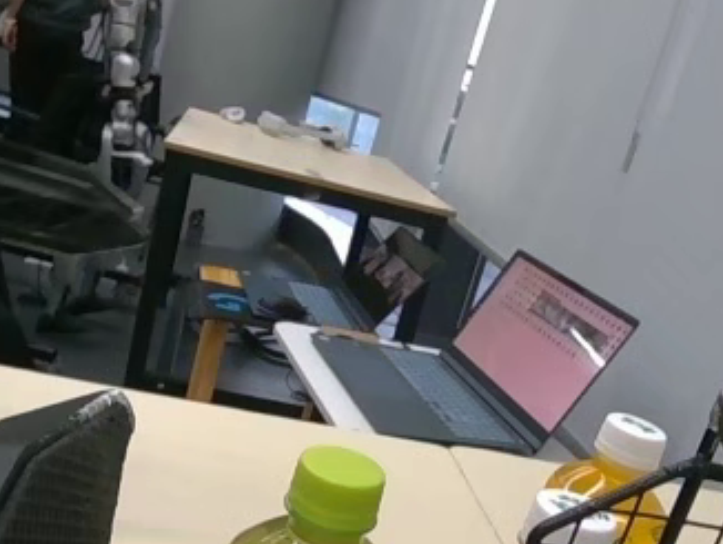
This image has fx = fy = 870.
**Question:** Which is at less depth: point (668, 45) or point (38, 203)?
**Answer:** point (38, 203)

**Question:** Give me the range from the camera to point (382, 405). Roughly is fine. Spell it out.
**Answer:** one thousand one hundred forty-four millimetres

**Question:** Tell me if point (258, 427) is nearer to the camera than 2000 millimetres.
**Answer:** yes

